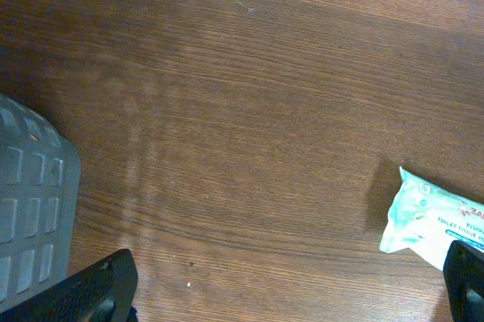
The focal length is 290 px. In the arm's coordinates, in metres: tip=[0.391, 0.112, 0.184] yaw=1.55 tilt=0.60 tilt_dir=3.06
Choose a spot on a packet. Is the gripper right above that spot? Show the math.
Packet: at (436, 217)
Spot straight below the gripper: (274, 224)
Error right in the image ≈ 0.147 m
Error up in the image ≈ 0.008 m
Image right, in the arm's axes = (cos(yaw), sin(yaw)) = (cos(1.55), sin(1.55)) = (0.021, 1.000)
Image up, in the arm's axes = (-sin(yaw), cos(yaw)) = (-1.000, 0.021)
Move = error right × image right + error up × image up = 0.147 × (0.021, 1.000) + 0.008 × (-1.000, 0.021) = (-0.005, 0.147) m
Goal = tip + move = (0.391, 0.112) + (-0.005, 0.147) = (0.386, 0.259) m
Length of the move = √((-0.005)² + 0.147²) = 0.147 m
Lined up (within 0.02 m)? 0.147 ≥ 0.02, so no
